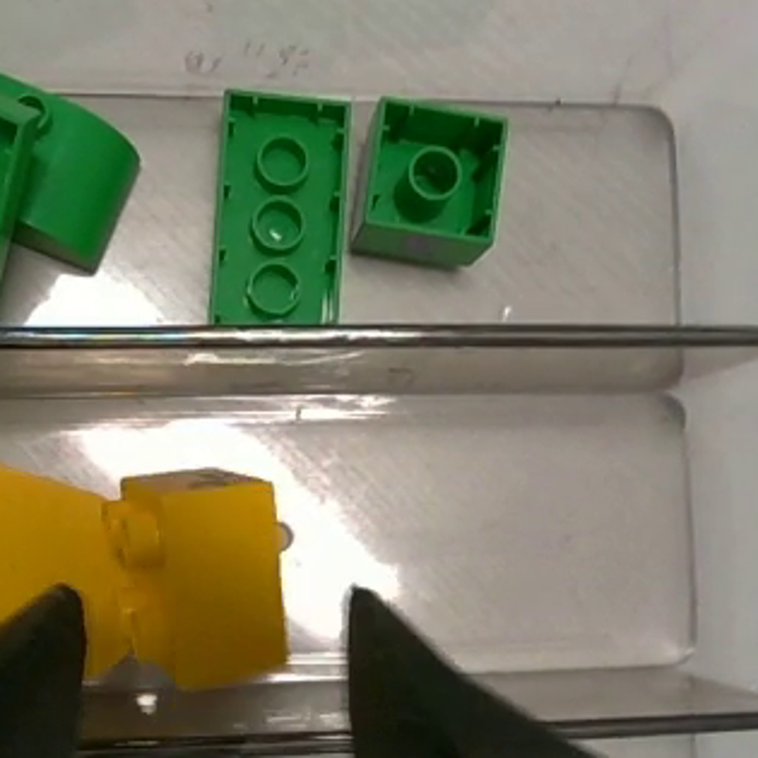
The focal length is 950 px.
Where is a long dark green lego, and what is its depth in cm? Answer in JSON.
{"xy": [282, 143], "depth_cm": 23.5}
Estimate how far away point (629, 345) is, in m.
0.191
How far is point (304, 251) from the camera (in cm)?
23.7
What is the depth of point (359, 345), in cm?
18.7
